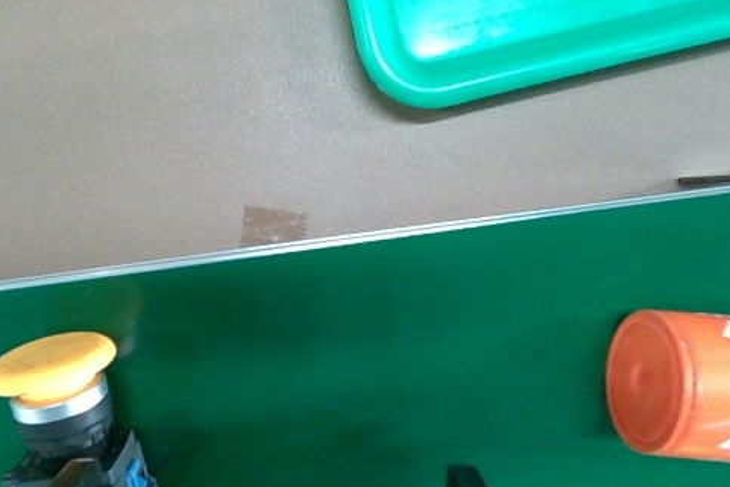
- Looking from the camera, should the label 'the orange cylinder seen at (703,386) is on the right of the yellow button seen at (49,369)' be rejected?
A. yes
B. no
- B. no
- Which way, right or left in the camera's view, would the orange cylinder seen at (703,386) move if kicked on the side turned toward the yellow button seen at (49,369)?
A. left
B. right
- B. right
